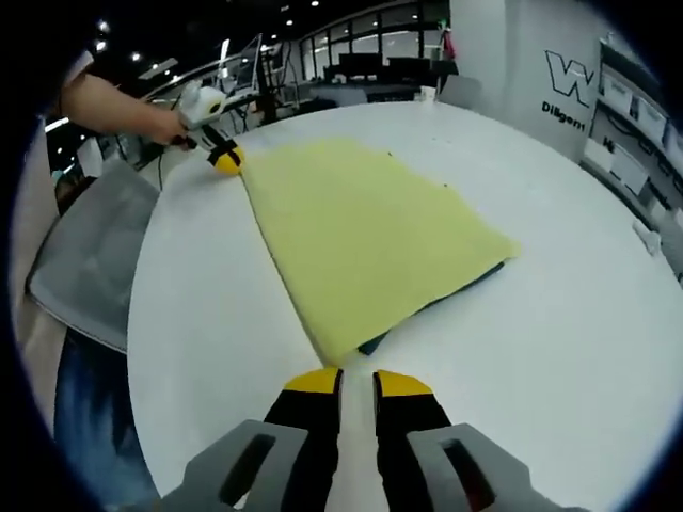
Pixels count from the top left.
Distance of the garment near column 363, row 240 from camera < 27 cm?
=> Yes
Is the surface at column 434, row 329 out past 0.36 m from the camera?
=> No
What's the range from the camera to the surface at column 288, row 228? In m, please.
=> 0.225
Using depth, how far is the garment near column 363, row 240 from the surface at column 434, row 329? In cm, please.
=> 10.0
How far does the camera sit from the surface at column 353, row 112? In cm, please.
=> 60.8
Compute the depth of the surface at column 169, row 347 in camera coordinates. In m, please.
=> 0.140
